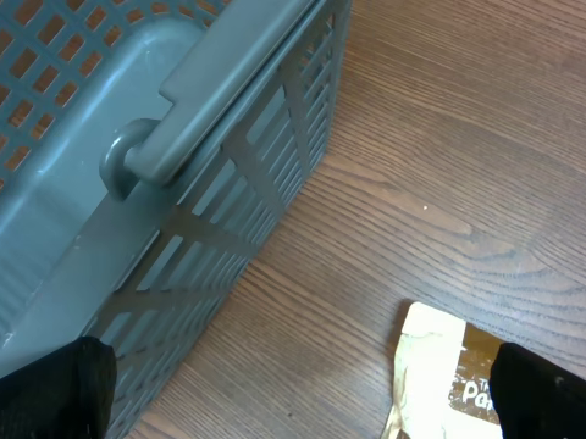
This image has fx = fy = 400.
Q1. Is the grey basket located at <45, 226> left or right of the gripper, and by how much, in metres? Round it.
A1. left: 0.24 metres

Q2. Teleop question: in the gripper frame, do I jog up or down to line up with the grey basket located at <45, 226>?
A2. down

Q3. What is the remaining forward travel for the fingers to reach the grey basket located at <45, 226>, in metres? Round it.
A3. approx. 0.26 metres

